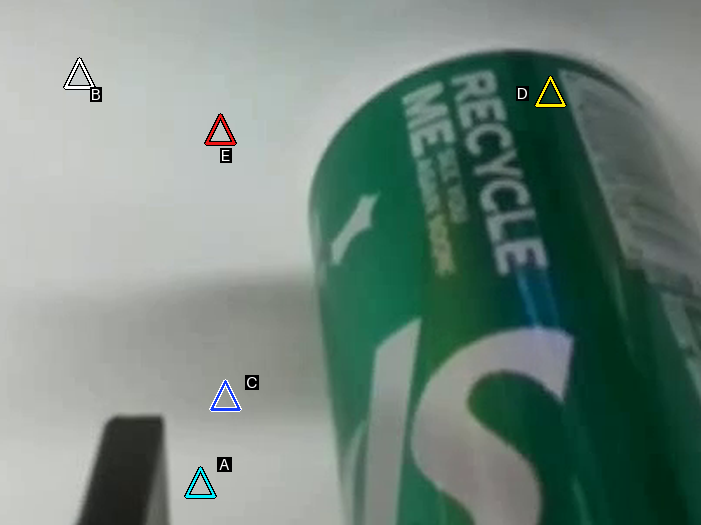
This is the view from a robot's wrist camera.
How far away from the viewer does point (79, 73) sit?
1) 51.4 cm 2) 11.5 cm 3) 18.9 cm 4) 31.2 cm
3)
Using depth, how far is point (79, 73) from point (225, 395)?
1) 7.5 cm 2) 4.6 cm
1)
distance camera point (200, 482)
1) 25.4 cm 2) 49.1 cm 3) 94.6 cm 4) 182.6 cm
1)
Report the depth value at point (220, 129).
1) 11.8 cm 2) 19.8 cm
2)
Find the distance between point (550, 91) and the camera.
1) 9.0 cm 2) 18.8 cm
2)
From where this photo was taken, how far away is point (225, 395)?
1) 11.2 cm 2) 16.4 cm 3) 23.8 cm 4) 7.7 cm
3)
